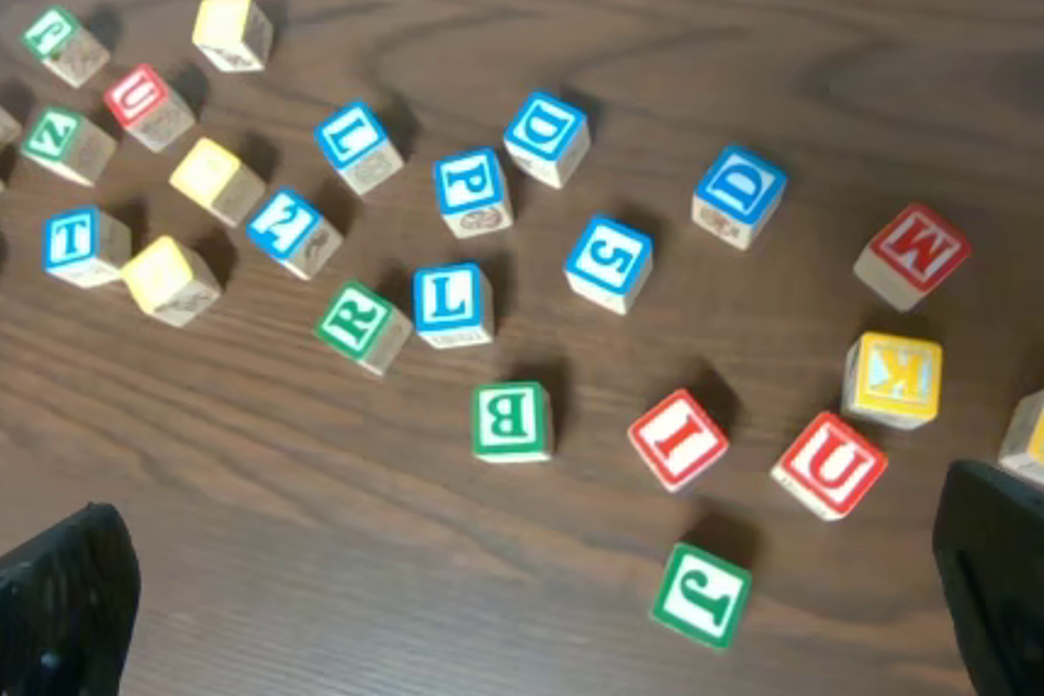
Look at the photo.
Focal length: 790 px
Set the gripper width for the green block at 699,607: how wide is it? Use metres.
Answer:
Approx. 0.030 metres
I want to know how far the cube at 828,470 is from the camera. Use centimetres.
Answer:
Approx. 30.4 centimetres
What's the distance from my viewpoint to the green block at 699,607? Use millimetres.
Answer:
Approx. 296 millimetres
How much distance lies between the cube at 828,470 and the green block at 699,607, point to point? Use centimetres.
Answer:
Approx. 7.2 centimetres
